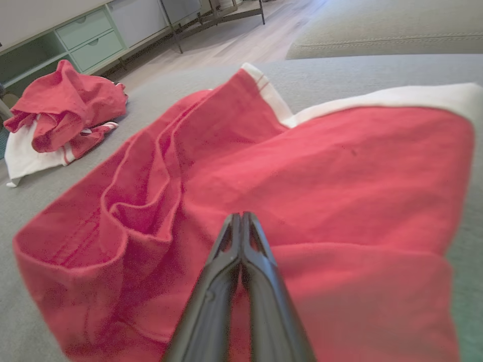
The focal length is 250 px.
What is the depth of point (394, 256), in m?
0.079
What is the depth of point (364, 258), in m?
0.081
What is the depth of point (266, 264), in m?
0.077
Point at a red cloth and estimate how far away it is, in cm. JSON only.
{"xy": [75, 99], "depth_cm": 27.6}
